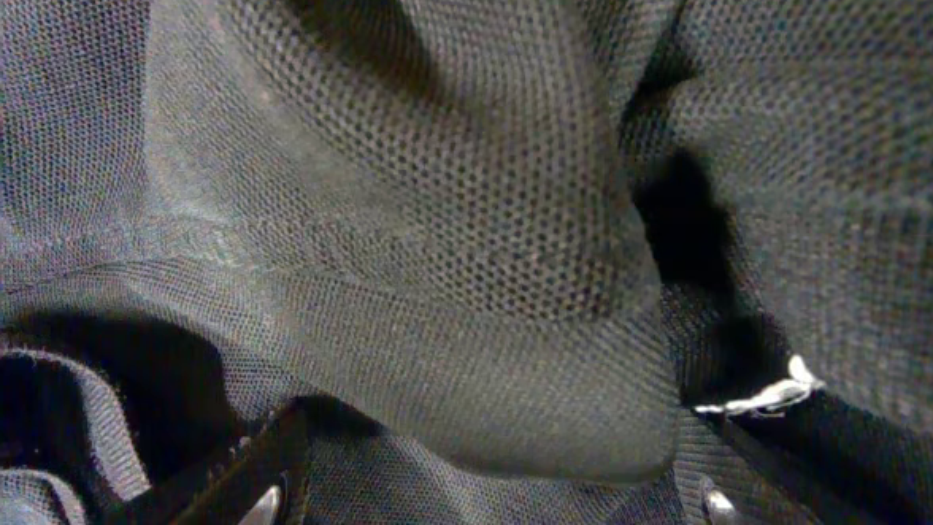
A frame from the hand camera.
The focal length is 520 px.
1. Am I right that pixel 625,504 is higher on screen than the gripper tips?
no
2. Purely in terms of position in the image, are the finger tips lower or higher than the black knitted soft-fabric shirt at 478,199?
lower
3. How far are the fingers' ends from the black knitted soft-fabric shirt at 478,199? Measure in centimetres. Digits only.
5.2
